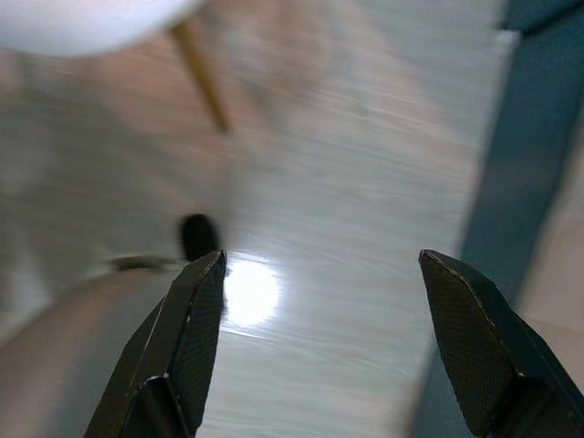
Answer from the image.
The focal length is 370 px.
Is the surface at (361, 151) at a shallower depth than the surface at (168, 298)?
No.
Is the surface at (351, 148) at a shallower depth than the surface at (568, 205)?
No.
